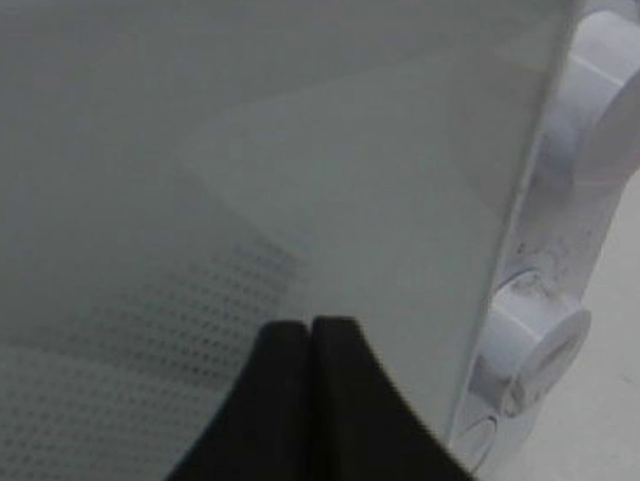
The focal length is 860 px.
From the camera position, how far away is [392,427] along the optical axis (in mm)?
89

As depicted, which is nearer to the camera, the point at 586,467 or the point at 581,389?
the point at 586,467

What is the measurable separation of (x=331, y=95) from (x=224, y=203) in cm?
2.0

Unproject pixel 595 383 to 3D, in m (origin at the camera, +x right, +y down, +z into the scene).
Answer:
(0.114, 0.059, 0.361)

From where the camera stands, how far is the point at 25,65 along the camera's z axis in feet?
0.268

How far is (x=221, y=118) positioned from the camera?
10.1 centimetres

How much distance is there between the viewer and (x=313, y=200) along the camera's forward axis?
0.121 meters

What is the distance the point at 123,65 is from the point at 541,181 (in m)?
0.116

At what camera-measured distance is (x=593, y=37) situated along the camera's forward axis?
0.162 m

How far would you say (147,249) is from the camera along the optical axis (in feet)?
0.342

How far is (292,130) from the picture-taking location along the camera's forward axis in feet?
0.360

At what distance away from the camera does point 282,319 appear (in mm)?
131

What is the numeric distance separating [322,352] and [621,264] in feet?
1.123

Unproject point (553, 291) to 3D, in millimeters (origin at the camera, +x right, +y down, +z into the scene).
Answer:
(56, 12, 209)

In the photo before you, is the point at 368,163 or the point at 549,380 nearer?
the point at 368,163

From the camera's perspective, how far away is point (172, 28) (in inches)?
3.54

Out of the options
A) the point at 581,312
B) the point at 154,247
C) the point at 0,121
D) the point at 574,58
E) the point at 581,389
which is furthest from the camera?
the point at 581,389

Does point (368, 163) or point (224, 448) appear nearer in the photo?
point (224, 448)

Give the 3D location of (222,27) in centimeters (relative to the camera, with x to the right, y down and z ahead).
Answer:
(-1.1, -2.3, 9.4)

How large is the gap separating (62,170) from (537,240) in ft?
0.460

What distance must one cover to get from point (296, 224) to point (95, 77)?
1.64 inches

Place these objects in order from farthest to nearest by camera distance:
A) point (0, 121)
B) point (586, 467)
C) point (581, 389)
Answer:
point (581, 389)
point (586, 467)
point (0, 121)
